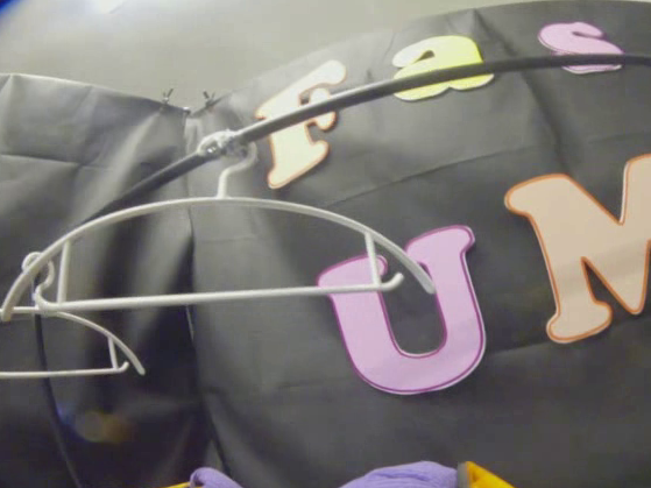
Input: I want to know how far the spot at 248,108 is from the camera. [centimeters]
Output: 103.0 centimeters.
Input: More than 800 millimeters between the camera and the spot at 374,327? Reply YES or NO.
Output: NO.
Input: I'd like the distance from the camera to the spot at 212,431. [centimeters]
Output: 66.3 centimeters.
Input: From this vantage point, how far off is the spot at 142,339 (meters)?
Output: 0.630 meters.
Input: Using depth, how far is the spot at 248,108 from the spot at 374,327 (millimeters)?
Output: 805 millimeters.
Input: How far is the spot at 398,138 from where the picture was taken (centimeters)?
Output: 72.9 centimeters.
